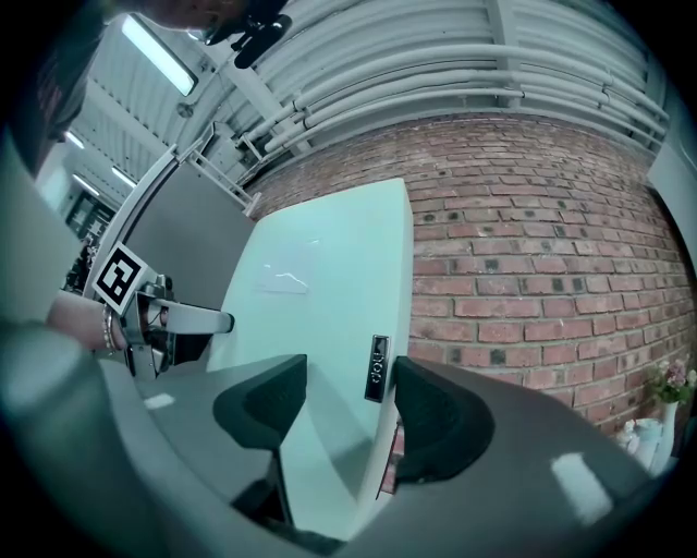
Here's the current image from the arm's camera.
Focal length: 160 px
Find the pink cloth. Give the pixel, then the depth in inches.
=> No pink cloth in view, so I can't say.
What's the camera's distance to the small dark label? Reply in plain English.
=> The small dark label has a depth from the camera of 3.2 inches.
